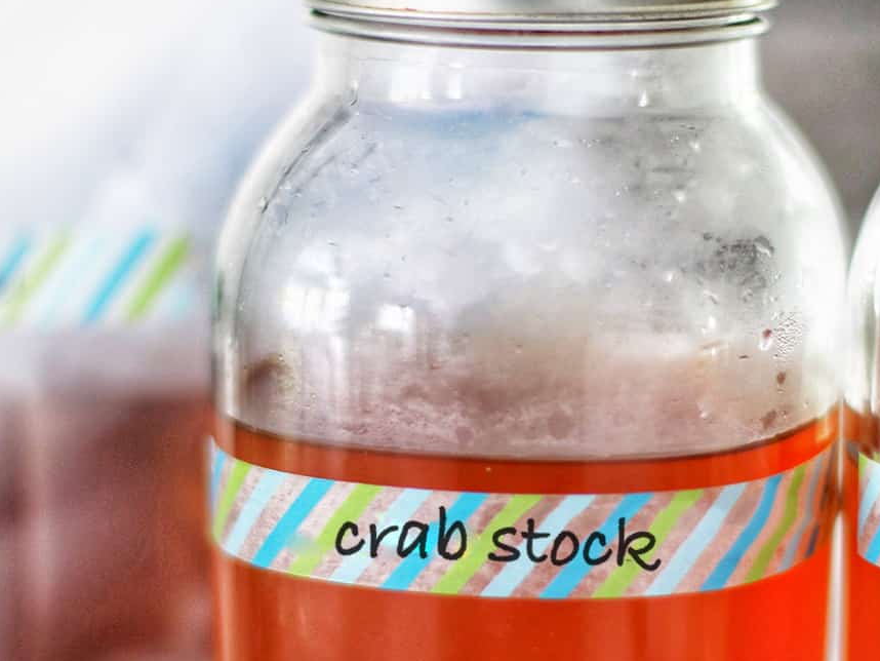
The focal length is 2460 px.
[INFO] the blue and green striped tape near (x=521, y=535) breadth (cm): 1.9
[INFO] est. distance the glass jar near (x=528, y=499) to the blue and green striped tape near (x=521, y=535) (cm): 0.7
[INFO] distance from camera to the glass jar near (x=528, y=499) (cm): 47.0
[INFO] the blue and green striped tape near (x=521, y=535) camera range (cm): 47.1
